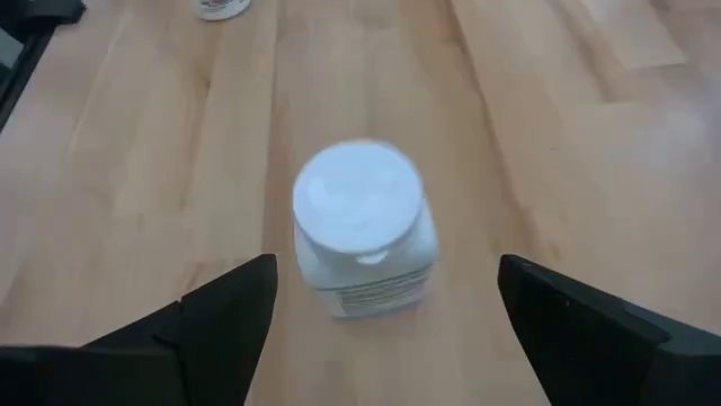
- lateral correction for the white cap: Left
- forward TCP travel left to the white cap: 0.8cm
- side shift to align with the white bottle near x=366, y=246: Left: 0.8cm
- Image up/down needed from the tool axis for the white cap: Up
